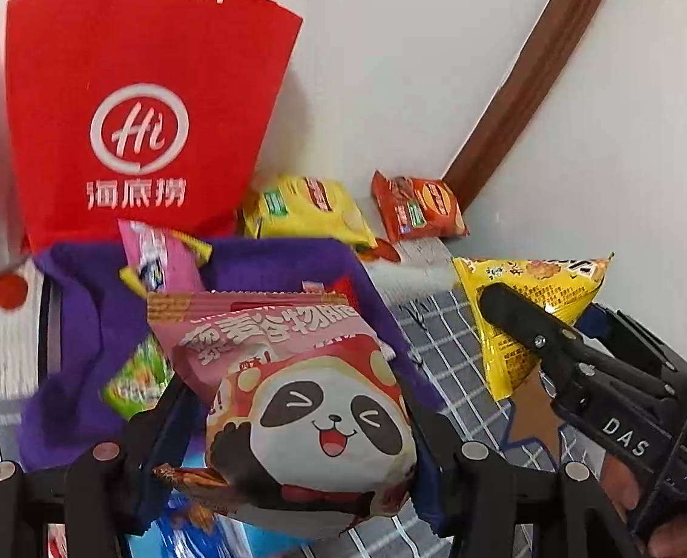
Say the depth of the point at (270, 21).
22.8 centimetres
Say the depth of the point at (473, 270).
17.3 centimetres
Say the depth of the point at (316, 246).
43.6 centimetres
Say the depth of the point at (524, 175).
60.1 centimetres
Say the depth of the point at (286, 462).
6.6 centimetres
